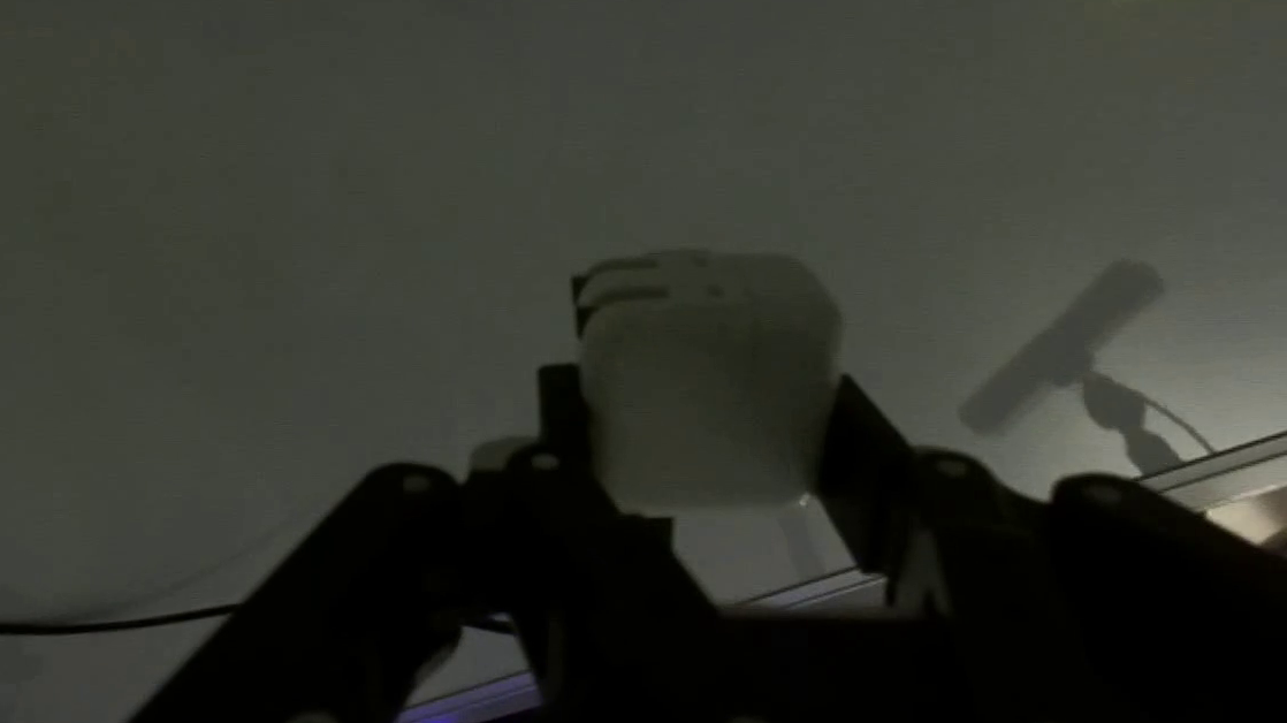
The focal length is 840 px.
object width the white power adapter at x=711, y=337 - 4.4 cm
distance from camera to the white power adapter at x=711, y=337 - 14.0 cm
